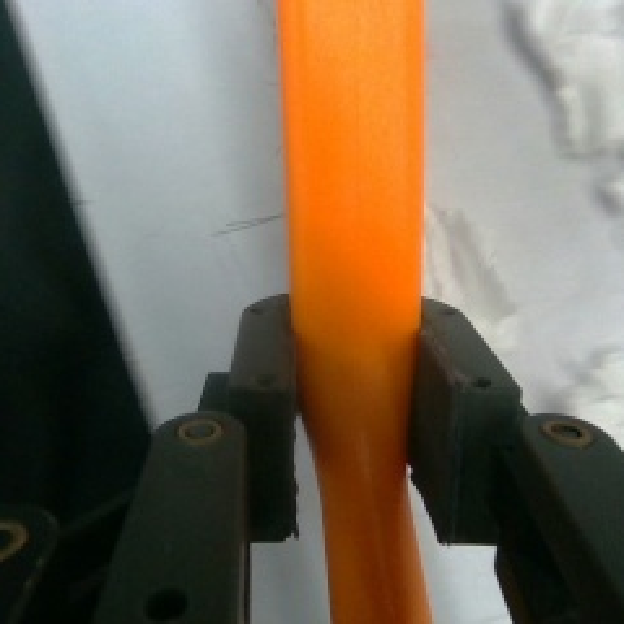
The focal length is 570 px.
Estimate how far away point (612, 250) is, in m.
0.15
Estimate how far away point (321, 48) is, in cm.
8.0
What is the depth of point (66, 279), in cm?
17.8
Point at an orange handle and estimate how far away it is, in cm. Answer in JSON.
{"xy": [349, 40], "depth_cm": 7.9}
